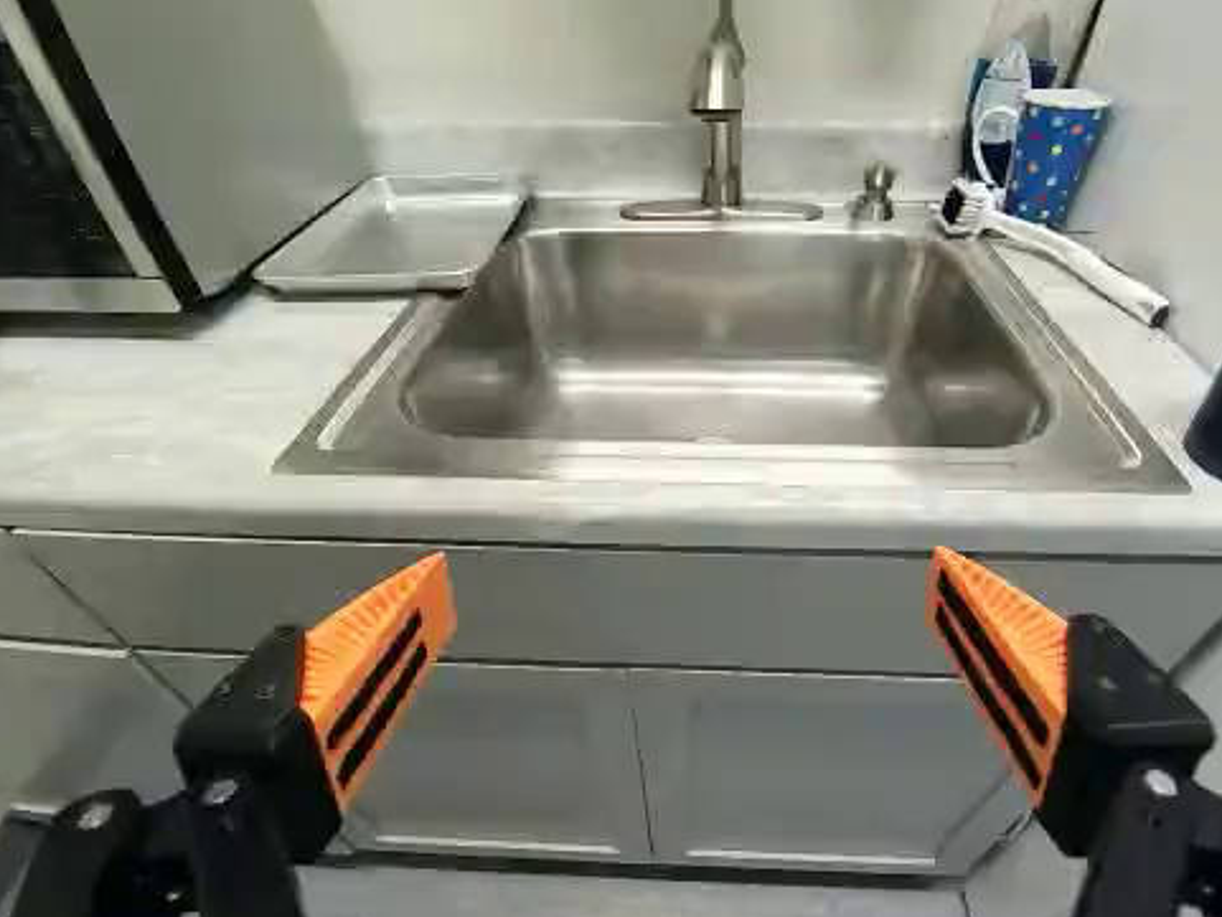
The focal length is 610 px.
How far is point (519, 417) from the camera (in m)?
0.74
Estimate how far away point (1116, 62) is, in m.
0.64
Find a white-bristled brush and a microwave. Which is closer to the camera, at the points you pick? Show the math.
White-bristled brush: at (969, 214), depth: about 69.2 cm
Microwave: at (97, 97), depth: about 45.0 cm
Depths: 45.0 < 69.2
Closer to the camera: microwave
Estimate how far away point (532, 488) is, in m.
0.41
